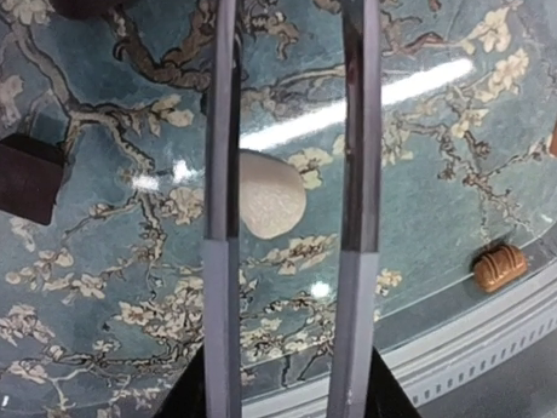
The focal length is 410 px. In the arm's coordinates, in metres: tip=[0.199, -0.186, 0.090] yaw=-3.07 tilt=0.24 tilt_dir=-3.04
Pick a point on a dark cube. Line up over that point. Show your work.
Dark cube: pixel (26, 166)
Where the gripper would land: (244, 216)
Gap right in the picture ≈ -0.075 m
Gap up in the picture ≈ 0.030 m
Picture right, in the arm's axes = (cos(yaw), sin(yaw)) = (cos(-3.07), sin(-3.07)) = (-0.997, -0.072)
Picture up, in the arm's axes = (-sin(yaw), cos(yaw)) = (0.072, -0.997)
Move = gap right × picture right + gap up × picture up = -0.075 × (-0.997, -0.072) + 0.030 × (0.072, -0.997) = (0.077, -0.025) m
Target = tip + move = (0.199, -0.186) + (0.077, -0.025) = (0.276, -0.211) m
Length of the move = √(0.077² + (-0.025)²) = 0.081 m
Lined up before the move (within 0.02 m)? 0.081 ≥ 0.02, so no
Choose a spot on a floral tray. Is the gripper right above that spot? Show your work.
Floral tray: pixel (58, 330)
Where the gripper would land: (244, 216)
Gap right in the picture ≈ -0.100 m
Gap up in the picture ≈ -0.072 m
Picture right, in the arm's axes = (cos(yaw), sin(yaw)) = (cos(-3.07), sin(-3.07)) = (-0.997, -0.072)
Picture up, in the arm's axes = (-sin(yaw), cos(yaw)) = (0.072, -0.997)
Move = gap right × picture right + gap up × picture up = -0.100 × (-0.997, -0.072) + (-0.072) × (0.072, -0.997) = (0.095, 0.079) m
Target = tip + move = (0.199, -0.186) + (0.095, 0.079) = (0.294, -0.107) m
Length of the move = √(0.095² + 0.079²) = 0.124 m
Lined up (within 0.02 m)? 0.124 ≥ 0.02, so no
